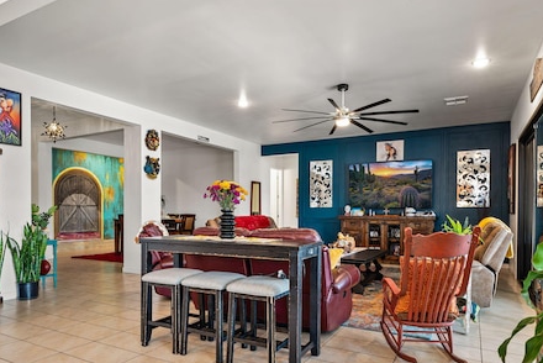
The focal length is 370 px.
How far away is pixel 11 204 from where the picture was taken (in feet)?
16.0

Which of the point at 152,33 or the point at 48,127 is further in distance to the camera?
the point at 48,127

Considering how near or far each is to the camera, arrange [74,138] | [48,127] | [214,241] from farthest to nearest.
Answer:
[74,138] > [48,127] > [214,241]

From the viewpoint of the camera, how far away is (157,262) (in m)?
4.71

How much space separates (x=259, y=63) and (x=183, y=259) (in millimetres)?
2581

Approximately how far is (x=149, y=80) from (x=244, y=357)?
13.4 feet

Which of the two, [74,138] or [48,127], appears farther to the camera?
[74,138]

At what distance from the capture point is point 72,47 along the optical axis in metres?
4.34

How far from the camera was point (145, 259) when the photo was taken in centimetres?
331

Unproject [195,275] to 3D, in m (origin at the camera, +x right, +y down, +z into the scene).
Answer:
(-0.61, 0.77, 2.96)

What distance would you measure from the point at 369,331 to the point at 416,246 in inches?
44.9

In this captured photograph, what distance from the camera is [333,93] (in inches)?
233

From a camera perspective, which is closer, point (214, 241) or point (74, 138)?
point (214, 241)

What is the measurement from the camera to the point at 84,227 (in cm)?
1026

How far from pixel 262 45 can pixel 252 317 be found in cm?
288

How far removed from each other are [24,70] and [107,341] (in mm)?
3894

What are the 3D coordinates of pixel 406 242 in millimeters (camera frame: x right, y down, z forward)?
(1064, 487, 2908)

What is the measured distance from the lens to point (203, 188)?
37.2 feet

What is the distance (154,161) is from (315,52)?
3.84 meters

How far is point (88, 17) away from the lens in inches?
145

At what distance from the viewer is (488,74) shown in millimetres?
5129

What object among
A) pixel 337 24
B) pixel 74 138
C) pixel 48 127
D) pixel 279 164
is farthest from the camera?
pixel 279 164

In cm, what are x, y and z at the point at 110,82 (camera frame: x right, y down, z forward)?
(-230, -140, 549)
